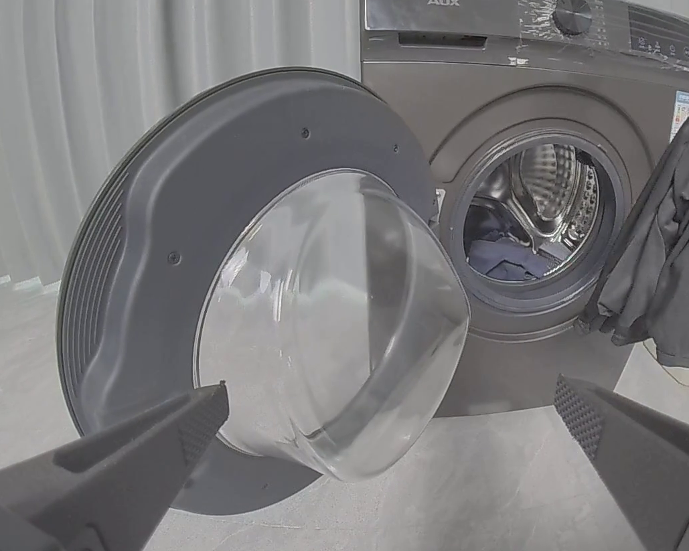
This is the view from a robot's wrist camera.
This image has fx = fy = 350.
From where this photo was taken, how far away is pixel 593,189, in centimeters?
52.1 centimeters
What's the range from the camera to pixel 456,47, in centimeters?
37.9 centimeters
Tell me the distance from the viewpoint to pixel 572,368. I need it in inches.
26.0 inches
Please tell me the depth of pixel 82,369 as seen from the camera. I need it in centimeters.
19.7 centimeters
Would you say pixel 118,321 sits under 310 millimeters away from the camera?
yes
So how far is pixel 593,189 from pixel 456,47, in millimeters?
371 millimeters
